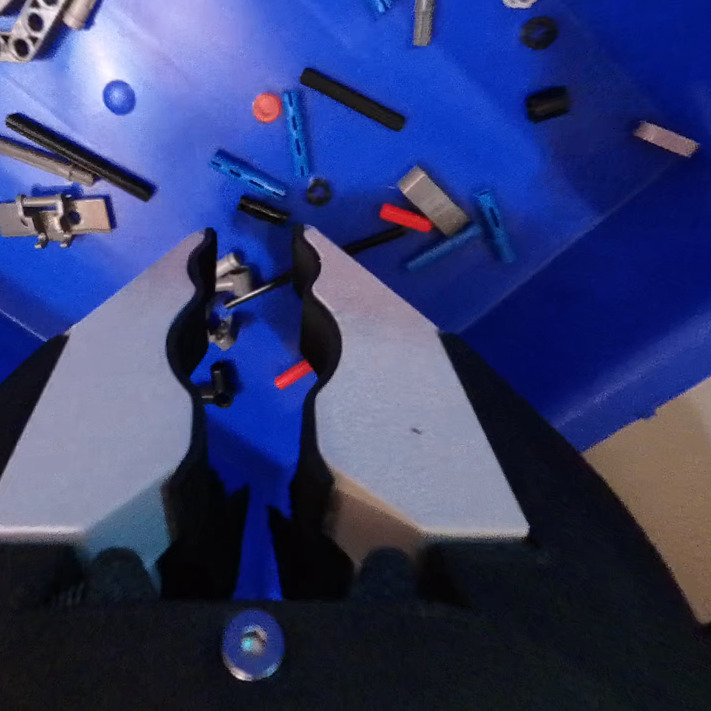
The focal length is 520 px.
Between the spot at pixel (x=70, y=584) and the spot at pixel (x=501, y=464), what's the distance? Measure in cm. 5.7 cm.
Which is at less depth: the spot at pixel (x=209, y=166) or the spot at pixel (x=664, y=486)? The spot at pixel (x=209, y=166).
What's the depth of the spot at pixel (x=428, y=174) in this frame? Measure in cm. 15.1 cm.
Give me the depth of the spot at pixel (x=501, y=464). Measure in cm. 7.9 cm.
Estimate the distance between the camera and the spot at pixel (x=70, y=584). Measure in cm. 6.0 cm.
